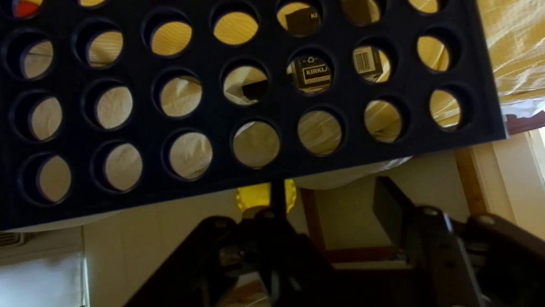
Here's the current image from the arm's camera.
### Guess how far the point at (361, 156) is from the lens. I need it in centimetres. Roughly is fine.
approx. 17 cm

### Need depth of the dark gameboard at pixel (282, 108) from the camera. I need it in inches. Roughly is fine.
approx. 7 in

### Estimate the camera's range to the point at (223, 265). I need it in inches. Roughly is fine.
approx. 4 in

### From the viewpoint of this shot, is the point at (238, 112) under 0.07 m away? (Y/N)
N

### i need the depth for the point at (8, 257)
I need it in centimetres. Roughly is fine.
approx. 99 cm

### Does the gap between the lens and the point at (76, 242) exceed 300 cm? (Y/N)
N

